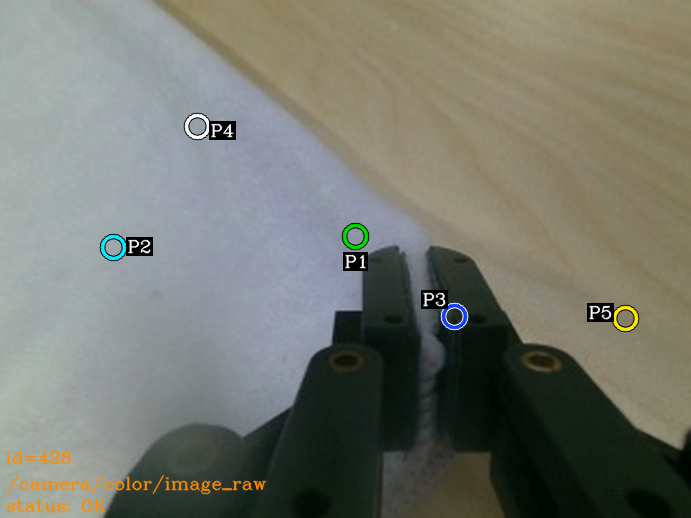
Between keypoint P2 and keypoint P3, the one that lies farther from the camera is keypoint P2.
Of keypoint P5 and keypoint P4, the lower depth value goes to keypoint P5.
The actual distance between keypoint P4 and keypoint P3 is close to 13.2cm.
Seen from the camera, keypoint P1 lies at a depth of 12.7cm.
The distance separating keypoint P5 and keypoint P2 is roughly 15.4cm.
